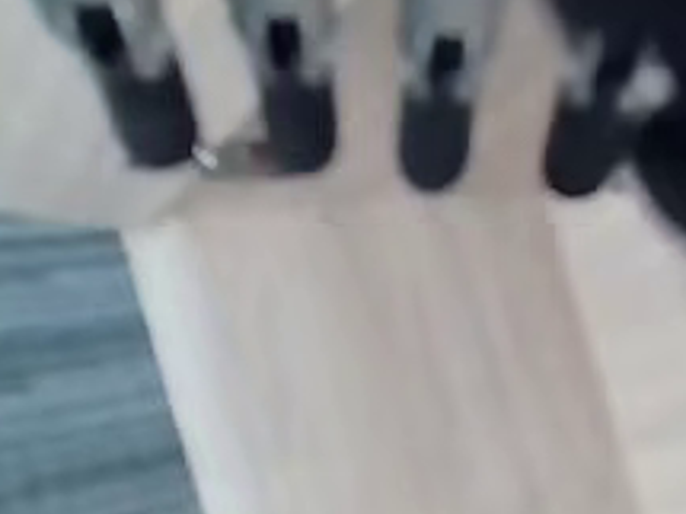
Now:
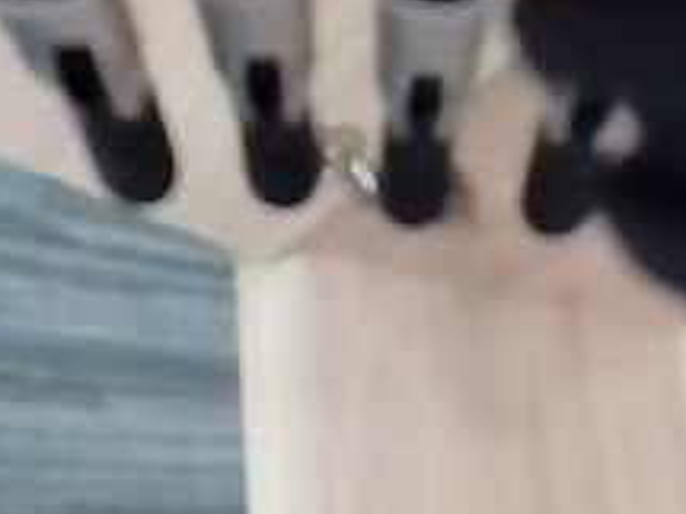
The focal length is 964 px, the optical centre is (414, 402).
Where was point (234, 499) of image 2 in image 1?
[168, 440]
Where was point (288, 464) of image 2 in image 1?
[209, 402]
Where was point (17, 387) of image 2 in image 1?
out of view
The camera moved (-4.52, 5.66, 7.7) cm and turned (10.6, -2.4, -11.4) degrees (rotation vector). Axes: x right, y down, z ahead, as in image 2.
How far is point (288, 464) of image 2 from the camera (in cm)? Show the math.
Match in image 1: (209, 402)
Lens distortion: small
Without the rotation = (209, 402) rotated by (-10.6, 2.4, 11.4) degrees = (235, 543)
Parallax in y = 543 - 464 = 79 px
Pixels from centre = 543 - 402 = 141 px
Depth = (focal length * move down - pixels from centre * move ahead) / parallax = (964 * 5.66 - 141 * 7.7) / 79 = (5456.24 - 1085.7) / 79 = 4370.54 / 79 = 55.3 cm
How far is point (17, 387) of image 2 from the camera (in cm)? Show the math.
Match in image 1: out of view, so can't triangulate
Depth by eye ≈ 51.7 cm
